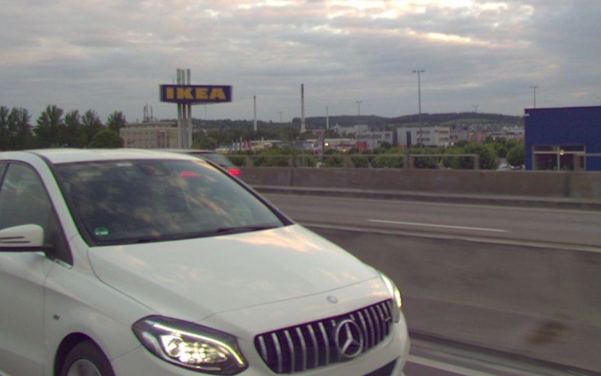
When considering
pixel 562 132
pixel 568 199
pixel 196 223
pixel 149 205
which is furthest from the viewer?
pixel 562 132

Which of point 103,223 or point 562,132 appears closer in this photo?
point 103,223

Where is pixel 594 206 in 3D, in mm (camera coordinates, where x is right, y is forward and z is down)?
(6244, 13428, 382)

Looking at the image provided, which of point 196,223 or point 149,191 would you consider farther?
point 149,191

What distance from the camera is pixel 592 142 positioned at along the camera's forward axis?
161 feet

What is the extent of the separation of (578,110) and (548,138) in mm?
3237

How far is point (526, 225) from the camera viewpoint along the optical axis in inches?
451

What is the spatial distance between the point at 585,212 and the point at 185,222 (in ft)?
35.7

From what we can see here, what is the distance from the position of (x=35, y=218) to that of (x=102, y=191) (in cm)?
64

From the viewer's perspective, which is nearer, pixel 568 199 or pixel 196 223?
pixel 196 223

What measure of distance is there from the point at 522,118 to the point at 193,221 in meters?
51.4

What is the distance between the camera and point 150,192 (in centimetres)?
555

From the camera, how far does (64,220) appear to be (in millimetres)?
5632

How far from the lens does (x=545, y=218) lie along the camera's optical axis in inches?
496

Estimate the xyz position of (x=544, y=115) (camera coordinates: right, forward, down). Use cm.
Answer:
(1985, 5141, -571)

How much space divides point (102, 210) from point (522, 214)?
34.5 ft

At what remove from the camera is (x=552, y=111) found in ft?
167

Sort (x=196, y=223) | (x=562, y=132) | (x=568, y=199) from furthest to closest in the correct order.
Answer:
1. (x=562, y=132)
2. (x=568, y=199)
3. (x=196, y=223)

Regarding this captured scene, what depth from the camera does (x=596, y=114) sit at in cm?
4874

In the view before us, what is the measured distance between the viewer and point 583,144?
4951 cm

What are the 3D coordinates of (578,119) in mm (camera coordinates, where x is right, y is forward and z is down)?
(21947, 49652, -5257)

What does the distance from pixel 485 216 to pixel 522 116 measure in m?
42.3

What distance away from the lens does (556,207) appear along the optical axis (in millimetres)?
14073
